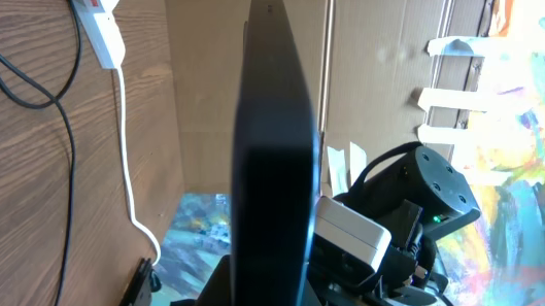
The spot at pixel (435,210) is 38.1 centimetres above the tabletop.
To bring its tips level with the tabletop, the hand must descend 25.7 centimetres.
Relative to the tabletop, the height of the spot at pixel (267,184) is 26.4 centimetres.
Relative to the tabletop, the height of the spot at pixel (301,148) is 26.9 centimetres.
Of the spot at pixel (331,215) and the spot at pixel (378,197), the spot at pixel (331,215) is lower.
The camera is 26.4 centimetres above the tabletop.
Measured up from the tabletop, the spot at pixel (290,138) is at 26.8 centimetres.
